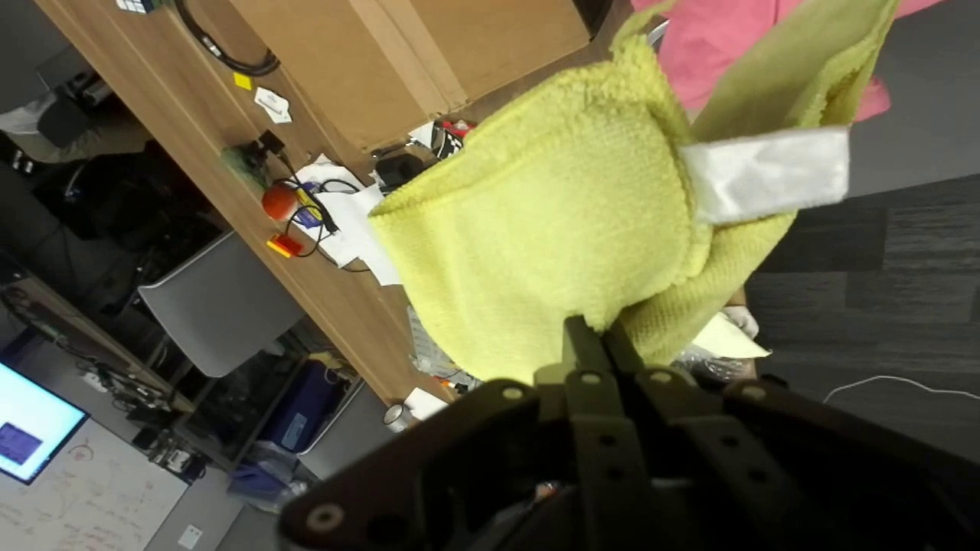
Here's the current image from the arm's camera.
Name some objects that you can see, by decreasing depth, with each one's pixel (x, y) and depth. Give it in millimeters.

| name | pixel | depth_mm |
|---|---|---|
| whiteboard | [99, 493] | 3092 |
| monitor | [35, 423] | 2619 |
| gray chair | [357, 428] | 1988 |
| gray chair | [221, 307] | 1609 |
| white paper | [350, 212] | 1242 |
| white paper | [322, 169] | 1201 |
| white paper | [276, 105] | 1114 |
| white paper | [721, 337] | 1090 |
| black cable | [270, 63] | 1036 |
| white paper | [423, 134] | 1019 |
| cardboard box | [378, 70] | 637 |
| pink cloth | [702, 39] | 397 |
| white paper | [745, 178] | 143 |

